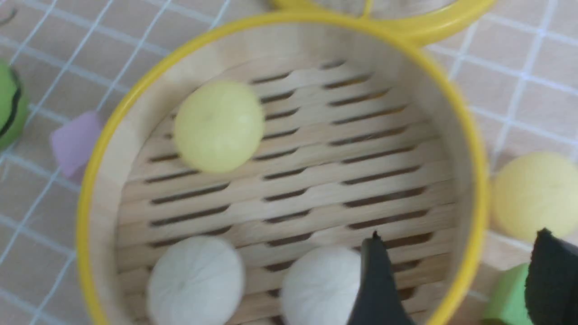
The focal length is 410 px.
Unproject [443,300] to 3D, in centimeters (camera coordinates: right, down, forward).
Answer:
(7.0, 6.3, 19.9)

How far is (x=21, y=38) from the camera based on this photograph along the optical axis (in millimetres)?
359

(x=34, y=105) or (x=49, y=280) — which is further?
(x=34, y=105)

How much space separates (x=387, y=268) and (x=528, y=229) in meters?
0.183

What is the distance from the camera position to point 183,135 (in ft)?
0.817

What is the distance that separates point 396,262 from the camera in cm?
23.6

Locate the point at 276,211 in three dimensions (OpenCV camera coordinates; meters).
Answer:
(-0.013, 0.026, 0.256)

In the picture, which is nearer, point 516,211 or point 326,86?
point 516,211

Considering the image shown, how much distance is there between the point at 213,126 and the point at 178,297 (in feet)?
0.320

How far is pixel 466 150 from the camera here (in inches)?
9.17

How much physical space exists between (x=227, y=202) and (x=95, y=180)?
7.7 centimetres

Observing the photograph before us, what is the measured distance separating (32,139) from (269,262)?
0.739ft

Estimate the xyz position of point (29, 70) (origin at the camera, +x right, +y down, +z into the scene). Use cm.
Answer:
(-22.7, -8.4, 34.7)

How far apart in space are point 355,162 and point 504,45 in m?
0.158

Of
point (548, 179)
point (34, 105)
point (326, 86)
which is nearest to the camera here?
point (548, 179)

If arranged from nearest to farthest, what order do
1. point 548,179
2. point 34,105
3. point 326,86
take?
point 548,179
point 326,86
point 34,105

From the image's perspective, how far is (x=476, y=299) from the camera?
9.70 inches

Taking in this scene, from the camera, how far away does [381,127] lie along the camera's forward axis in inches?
10.60

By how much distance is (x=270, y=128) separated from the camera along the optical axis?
27.6cm

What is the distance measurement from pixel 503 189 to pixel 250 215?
0.156 metres

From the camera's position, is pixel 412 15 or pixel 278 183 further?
pixel 412 15

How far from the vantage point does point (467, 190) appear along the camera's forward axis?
23.3 cm

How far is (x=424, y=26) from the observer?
29.7cm
